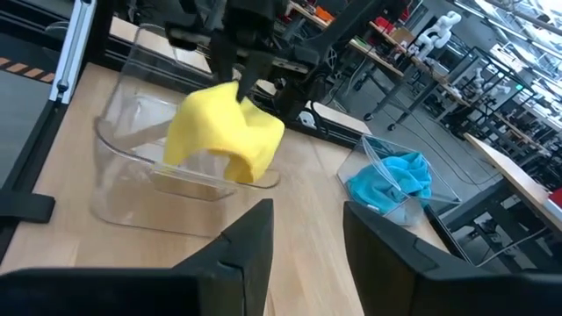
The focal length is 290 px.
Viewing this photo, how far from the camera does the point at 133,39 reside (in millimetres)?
501

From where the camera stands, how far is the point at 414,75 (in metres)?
3.550

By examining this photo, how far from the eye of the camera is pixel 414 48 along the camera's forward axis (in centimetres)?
334.5

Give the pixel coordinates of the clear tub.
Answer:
(144, 171)

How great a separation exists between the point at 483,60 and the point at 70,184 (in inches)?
206.90

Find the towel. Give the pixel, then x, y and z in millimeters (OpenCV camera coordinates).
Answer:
(223, 132), at (-51, -23, 244)

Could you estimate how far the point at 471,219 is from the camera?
2.292 meters

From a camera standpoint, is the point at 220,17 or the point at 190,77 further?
the point at 190,77

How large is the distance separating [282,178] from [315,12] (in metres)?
2.743

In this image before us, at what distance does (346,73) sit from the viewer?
3.949 meters

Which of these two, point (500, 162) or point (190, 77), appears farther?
point (500, 162)

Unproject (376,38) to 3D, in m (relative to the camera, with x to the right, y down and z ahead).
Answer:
(1.276, -1.648, 3.878)

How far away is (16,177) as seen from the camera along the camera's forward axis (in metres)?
0.252

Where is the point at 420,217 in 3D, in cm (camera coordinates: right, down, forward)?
(28.9, 12.4, 59.7)

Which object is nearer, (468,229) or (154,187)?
(154,187)

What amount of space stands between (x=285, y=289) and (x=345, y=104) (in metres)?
3.556

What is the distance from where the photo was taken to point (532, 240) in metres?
2.093

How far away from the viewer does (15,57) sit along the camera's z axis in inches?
13.66

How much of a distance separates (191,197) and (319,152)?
1.082ft
